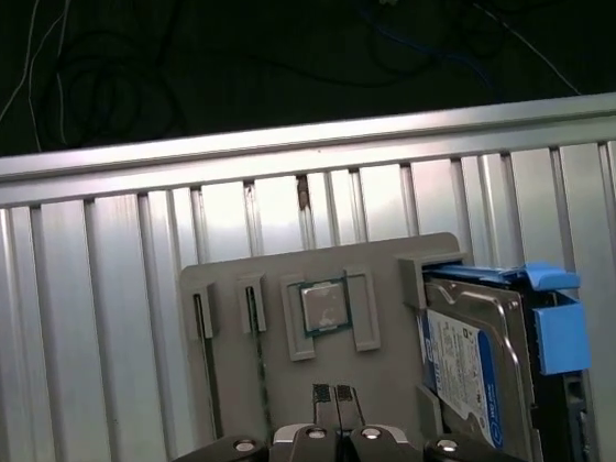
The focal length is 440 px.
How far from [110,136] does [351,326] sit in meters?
1.057

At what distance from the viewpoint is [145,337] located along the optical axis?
0.321 m

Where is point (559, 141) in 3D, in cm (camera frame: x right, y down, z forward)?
(19.7, -7.0, 33.8)

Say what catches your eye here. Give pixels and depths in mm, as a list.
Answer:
- grey holder plate (243, 267): 319 mm
- disk (468, 364): 232 mm
- blue plastic carrier (558, 333): 170 mm
- ribbed metal table (67, 296): 319 mm
- small square processor chip (322, 307): 309 mm

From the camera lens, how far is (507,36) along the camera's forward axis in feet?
3.957

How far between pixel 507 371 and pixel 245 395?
19.0cm

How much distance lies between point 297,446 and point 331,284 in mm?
209

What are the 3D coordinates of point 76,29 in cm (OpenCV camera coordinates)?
(-62.1, -54.1, 116.2)

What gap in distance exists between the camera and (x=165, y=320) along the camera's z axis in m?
0.322

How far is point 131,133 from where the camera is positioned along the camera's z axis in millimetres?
1156

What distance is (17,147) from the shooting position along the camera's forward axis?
45.33 inches

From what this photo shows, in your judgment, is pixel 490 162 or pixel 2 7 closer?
pixel 490 162

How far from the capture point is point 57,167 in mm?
322

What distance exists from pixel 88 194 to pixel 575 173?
0.375 metres

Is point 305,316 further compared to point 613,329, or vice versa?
point 613,329

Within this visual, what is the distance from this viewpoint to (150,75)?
3.811ft

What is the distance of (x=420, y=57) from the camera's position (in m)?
1.195

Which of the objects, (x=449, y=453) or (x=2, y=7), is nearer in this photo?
(x=449, y=453)
